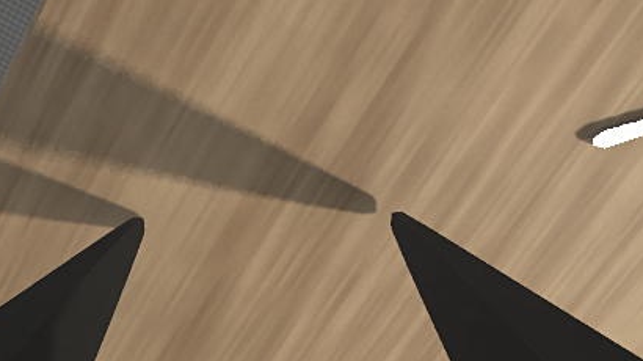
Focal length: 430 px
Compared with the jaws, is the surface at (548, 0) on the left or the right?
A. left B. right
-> B.
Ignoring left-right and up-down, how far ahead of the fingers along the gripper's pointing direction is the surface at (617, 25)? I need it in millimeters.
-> 9 mm
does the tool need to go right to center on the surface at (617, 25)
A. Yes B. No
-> A.
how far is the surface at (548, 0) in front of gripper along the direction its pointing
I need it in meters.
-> 0.008 m
